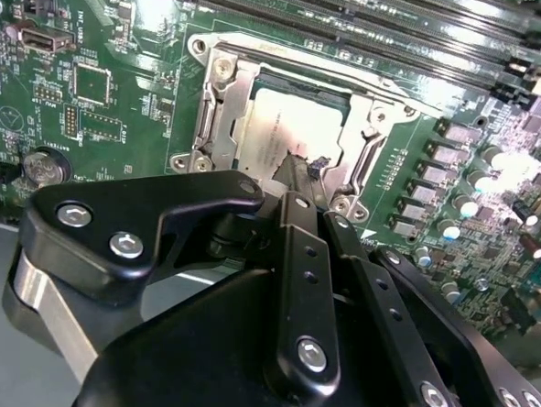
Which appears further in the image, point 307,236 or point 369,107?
point 369,107

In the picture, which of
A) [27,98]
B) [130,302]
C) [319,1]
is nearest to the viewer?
[130,302]

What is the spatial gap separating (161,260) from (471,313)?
198 millimetres

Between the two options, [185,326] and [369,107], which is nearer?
[185,326]

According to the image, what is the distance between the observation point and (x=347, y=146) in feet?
0.530

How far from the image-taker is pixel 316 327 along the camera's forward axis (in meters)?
0.070

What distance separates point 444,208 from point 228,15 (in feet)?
0.442

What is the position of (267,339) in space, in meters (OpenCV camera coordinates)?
(-0.001, 0.025, 0.068)

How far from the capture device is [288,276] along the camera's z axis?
3.16 inches

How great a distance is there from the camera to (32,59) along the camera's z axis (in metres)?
0.159

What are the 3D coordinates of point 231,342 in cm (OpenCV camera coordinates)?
(-0.7, 2.6, 6.7)

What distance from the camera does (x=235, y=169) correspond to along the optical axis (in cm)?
17.0

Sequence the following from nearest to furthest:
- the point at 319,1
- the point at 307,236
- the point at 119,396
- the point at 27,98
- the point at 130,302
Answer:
1. the point at 119,396
2. the point at 130,302
3. the point at 307,236
4. the point at 319,1
5. the point at 27,98

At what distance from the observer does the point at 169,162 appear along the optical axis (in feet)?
0.588

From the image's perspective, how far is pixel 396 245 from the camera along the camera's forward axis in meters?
0.194

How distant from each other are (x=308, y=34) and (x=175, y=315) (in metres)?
0.122

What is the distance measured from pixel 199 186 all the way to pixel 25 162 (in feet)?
0.423

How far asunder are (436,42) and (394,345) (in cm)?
12.1

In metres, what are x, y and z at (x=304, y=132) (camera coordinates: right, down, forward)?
(0.015, -0.031, 0.159)

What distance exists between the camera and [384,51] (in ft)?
0.477

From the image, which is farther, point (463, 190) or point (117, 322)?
point (463, 190)

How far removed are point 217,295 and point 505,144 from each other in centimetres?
15.2

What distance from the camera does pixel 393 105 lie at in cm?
15.4
